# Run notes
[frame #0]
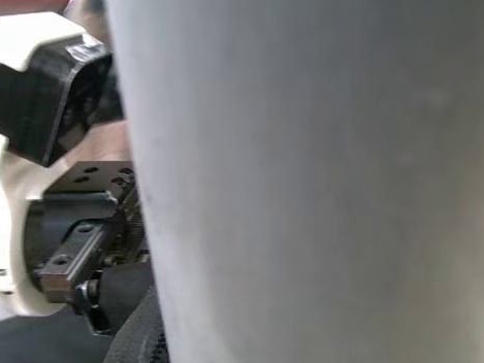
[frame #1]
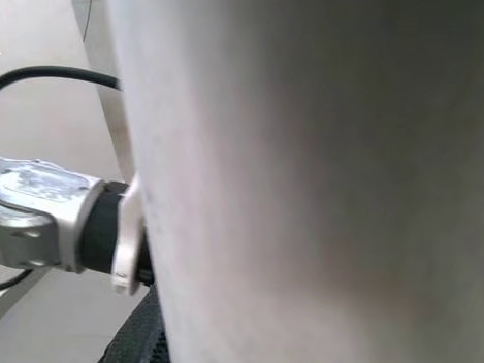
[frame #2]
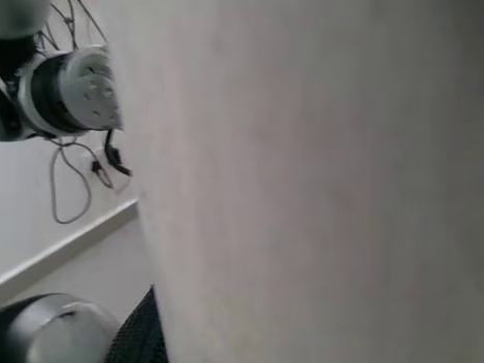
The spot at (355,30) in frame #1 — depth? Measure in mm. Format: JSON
{"answer_mm": 39}
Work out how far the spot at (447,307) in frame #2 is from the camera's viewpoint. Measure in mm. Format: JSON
{"answer_mm": 51}
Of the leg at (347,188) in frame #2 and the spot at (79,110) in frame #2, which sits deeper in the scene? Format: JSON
{"answer": "spot at (79,110) in frame #2"}
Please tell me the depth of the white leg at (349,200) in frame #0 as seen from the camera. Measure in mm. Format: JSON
{"answer_mm": 46}
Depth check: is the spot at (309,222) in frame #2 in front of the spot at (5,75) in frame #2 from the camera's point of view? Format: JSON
{"answer": true}
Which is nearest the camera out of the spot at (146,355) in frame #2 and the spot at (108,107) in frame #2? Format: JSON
{"answer": "spot at (146,355) in frame #2"}
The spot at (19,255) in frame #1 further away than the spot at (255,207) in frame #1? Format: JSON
{"answer": true}
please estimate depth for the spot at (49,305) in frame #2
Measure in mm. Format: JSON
{"answer_mm": 362}
